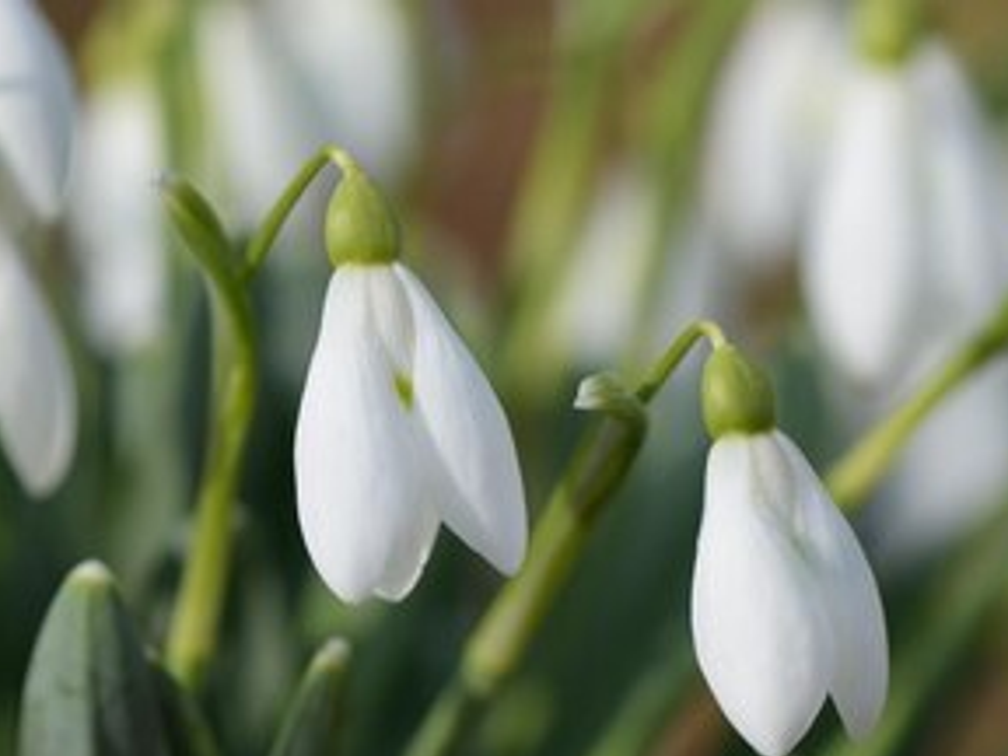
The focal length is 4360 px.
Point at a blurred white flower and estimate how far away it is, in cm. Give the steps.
Position in the image: (904, 218)
Edge pixels: (883, 386), (925, 40)
Apparent span = sqrt((925 - 883)**2 + (386 - 40)**2) = 349 px
Physical span ~ 2.7 cm
Distance from the camera = focal length * physical span / apparent span = 4360 * 2.7 / 349 = 33.7 cm
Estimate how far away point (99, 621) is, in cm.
29.3
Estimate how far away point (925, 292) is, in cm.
34.5
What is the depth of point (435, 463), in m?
0.282
